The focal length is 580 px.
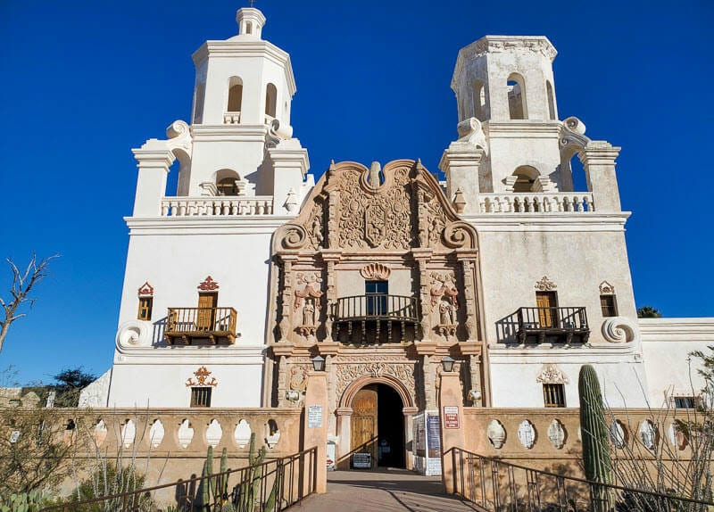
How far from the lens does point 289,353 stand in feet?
63.1

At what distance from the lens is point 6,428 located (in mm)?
12516

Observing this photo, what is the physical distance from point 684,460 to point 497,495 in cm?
535

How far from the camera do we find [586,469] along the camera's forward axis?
1052 centimetres

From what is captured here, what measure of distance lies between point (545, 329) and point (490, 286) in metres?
2.42

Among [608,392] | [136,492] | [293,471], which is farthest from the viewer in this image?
[608,392]

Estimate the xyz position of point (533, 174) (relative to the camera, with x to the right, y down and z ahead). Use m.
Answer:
(7.39, -3.43, 24.23)

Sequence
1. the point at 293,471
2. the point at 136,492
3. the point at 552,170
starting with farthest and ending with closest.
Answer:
1. the point at 552,170
2. the point at 293,471
3. the point at 136,492

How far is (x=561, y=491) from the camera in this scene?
1265 cm

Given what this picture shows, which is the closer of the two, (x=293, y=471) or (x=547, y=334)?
(x=293, y=471)

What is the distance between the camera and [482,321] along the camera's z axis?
19.7 meters

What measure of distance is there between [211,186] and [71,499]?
14.1 meters

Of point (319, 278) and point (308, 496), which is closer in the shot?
point (308, 496)

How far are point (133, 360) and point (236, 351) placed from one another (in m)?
3.50

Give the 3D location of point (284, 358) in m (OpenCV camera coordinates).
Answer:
(-2.42, 3.39, 19.19)

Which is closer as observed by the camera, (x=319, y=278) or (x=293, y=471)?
(x=293, y=471)

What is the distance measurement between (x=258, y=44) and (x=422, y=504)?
21.6m

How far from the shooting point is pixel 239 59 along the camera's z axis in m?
25.9

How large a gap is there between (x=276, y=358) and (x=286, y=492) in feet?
25.3

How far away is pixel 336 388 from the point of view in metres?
19.0

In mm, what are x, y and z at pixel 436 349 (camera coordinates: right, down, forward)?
(2683, 3133, 19406)

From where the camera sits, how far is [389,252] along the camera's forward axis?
2069 cm

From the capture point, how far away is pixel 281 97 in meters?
26.4
